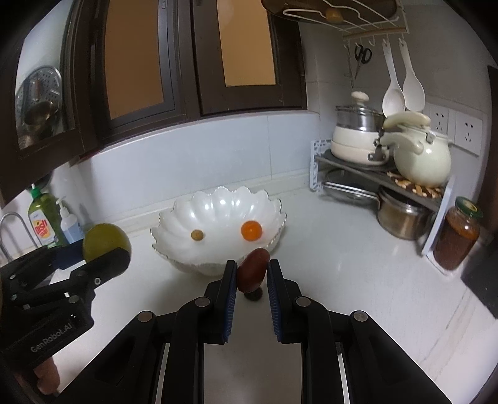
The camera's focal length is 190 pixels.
The span of the orange fruit at (x=250, y=230) from edge to edge is 5 cm.
Looking at the bowl at (x=174, y=217) and the shelf rack at (x=373, y=177), the one further back is the bowl.
The small tan fruit at (x=197, y=234) is at a depth of 41 cm.
The depth of the small dark red oval fruit at (x=253, y=268) is 11 cm.
